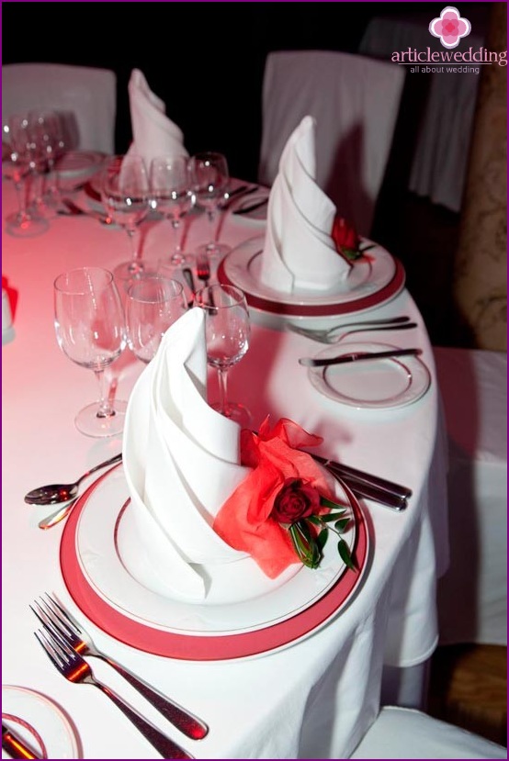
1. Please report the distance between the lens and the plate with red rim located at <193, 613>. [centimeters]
110.4 cm.
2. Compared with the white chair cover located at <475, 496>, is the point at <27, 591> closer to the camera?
Yep.
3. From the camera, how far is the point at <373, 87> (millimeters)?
2622 mm.
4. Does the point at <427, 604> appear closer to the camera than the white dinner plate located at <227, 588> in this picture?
Nope.
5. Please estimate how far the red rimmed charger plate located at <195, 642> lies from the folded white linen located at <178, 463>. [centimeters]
17.1 cm.
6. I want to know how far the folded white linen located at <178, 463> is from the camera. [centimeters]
110.6 cm.
